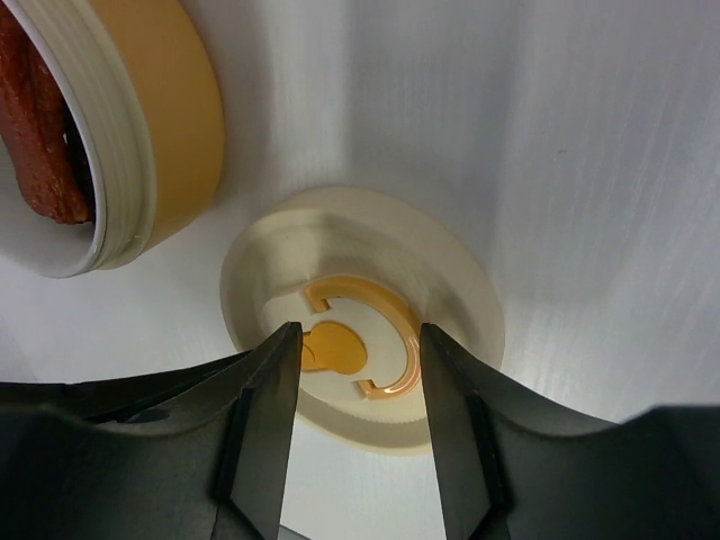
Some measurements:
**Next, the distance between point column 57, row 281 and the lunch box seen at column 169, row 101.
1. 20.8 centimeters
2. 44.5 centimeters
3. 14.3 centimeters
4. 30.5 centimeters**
1

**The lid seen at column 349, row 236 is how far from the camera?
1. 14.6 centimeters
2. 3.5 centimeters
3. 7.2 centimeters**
1

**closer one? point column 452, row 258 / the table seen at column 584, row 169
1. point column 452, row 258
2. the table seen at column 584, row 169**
2

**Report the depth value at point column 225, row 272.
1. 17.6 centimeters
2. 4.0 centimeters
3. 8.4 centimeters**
1

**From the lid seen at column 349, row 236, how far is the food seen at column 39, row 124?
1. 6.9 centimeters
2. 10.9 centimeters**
2

